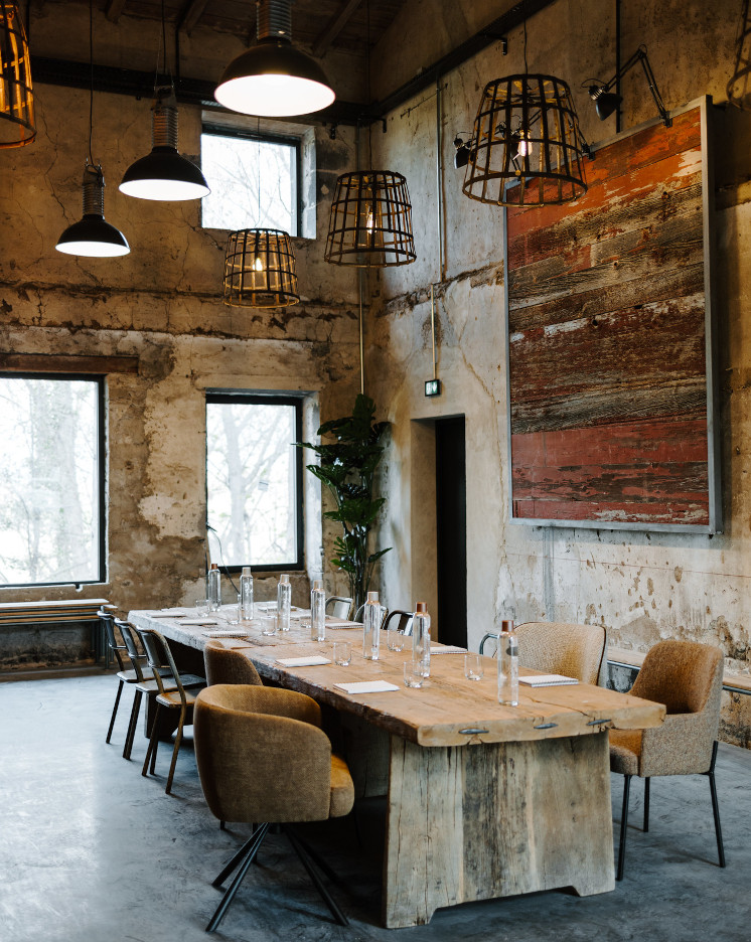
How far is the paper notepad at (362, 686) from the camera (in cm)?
377.7
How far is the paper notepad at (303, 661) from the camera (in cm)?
437.5
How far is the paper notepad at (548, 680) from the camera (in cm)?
388.9
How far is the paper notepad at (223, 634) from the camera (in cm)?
531.2
